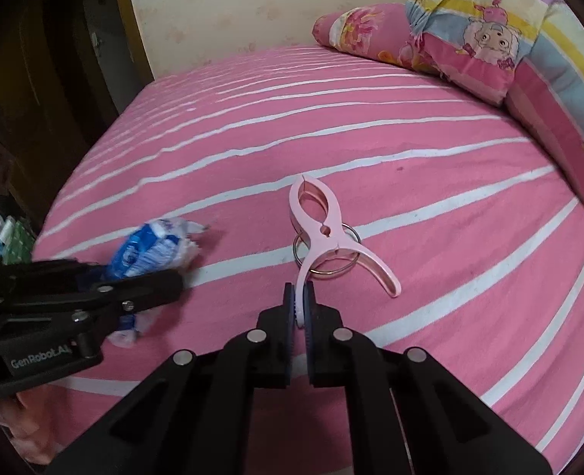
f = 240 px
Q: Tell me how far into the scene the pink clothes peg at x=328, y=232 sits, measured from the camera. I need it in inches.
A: 5.6 in
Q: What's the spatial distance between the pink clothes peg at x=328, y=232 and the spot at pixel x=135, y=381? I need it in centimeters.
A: 15.2 cm
